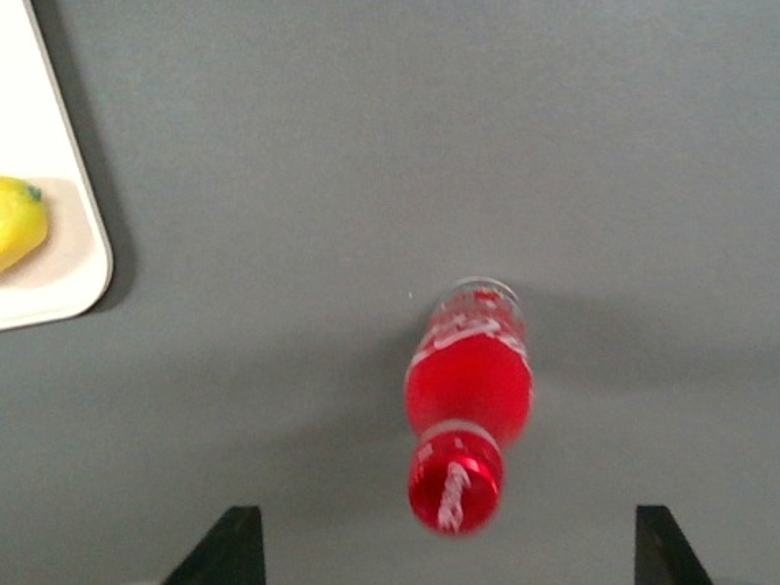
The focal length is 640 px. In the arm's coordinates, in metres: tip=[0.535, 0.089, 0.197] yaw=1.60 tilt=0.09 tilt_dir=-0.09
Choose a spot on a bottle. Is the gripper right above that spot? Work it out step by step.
Bottle: at (468, 388)
Going straight down, the gripper lands at: (444, 499)
Offset right in the image ~ 0.005 m
Offset up in the image ~ 0.012 m
Image right, in the arm's axes = (cos(yaw), sin(yaw)) = (cos(1.60), sin(1.60)) = (-0.029, 1.000)
Image up, in the arm's axes = (-sin(yaw), cos(yaw)) = (-1.000, -0.029)
Move = offset right * image right + offset up * image up = 0.005 * (-0.029, 1.000) + 0.012 * (-1.000, -0.029) = (-0.012, 0.005) m
New position = tip + move = (0.535, 0.089) + (-0.012, 0.005) = (0.523, 0.094) m
Length of the move = sqrt((-0.012)**2 + 0.005**2) = 0.013 m
Lined up (within 0.02 m)? 0.013 < 0.02, so yes
